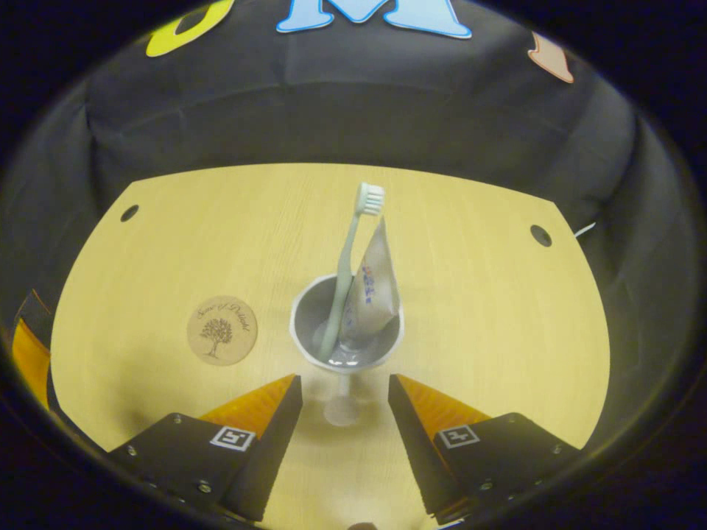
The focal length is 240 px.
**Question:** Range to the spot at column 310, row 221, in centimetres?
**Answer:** Approximately 32.3 cm

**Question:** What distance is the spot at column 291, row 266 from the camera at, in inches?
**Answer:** Approximately 11.0 in

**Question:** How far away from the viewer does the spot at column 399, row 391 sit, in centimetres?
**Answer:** Approximately 12.6 cm

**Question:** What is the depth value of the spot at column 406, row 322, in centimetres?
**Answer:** Approximately 24.5 cm

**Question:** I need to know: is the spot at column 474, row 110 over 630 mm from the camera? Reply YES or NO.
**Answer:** NO

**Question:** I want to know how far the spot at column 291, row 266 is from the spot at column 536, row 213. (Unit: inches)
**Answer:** Approximately 19.1 in

